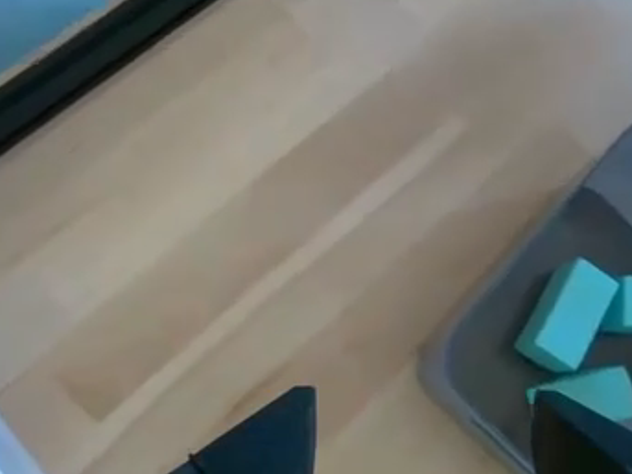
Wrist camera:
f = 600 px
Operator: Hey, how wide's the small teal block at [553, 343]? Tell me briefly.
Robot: Just about 1.4in.
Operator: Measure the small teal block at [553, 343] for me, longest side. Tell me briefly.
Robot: About 2.7in, I think.
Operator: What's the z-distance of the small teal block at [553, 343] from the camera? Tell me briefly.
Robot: It's roughly 13.7in from the lens.
